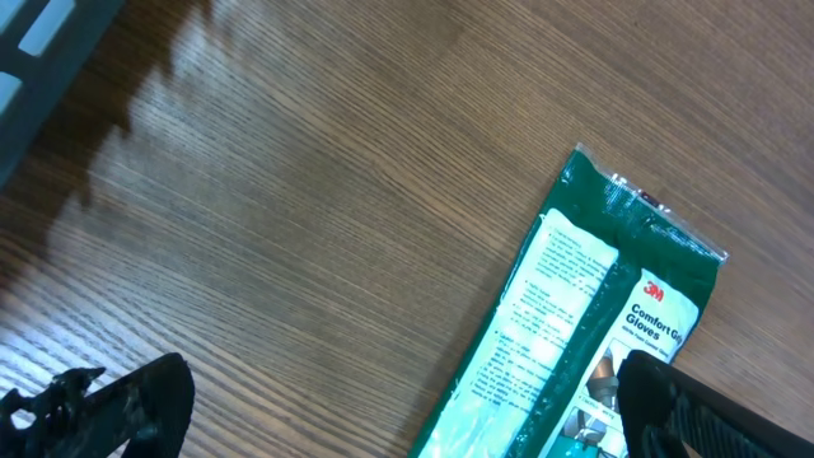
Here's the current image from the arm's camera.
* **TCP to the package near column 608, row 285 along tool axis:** 13.8 centimeters
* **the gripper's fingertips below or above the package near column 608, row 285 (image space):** below
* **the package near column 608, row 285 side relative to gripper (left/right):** right
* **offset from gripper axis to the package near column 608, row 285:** right 12.1 centimeters, down 6.7 centimeters
